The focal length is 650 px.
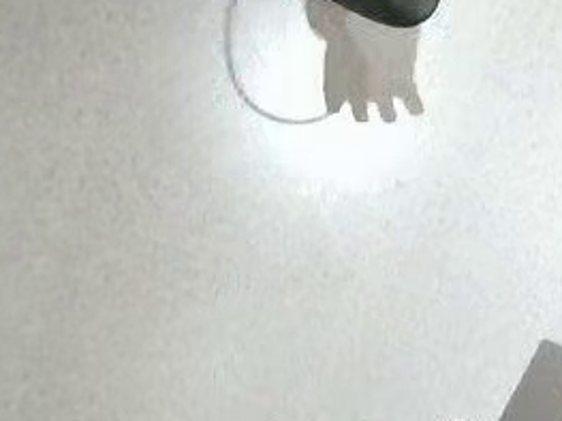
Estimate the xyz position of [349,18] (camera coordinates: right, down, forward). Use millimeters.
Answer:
(65, -174, 622)

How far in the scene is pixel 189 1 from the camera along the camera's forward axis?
24.45 inches

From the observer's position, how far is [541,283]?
66.9 centimetres

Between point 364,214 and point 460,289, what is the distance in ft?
0.44

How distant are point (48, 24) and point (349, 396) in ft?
1.52

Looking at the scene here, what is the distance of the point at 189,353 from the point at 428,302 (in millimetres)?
263

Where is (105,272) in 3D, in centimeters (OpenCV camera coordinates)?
(-17.2, 6.5, 70.0)

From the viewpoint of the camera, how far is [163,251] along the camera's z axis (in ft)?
2.26

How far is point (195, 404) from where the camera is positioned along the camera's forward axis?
735 millimetres

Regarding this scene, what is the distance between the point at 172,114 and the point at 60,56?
0.10 meters

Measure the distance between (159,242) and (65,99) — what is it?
0.499ft

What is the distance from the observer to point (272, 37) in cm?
63.0

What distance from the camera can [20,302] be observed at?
71.6 centimetres

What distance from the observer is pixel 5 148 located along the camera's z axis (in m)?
0.67

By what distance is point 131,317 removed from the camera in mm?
712

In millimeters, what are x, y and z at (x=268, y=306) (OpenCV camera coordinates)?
(-13, 103, 699)

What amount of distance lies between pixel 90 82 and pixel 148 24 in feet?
0.25

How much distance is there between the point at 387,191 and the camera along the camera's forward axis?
2.164 feet
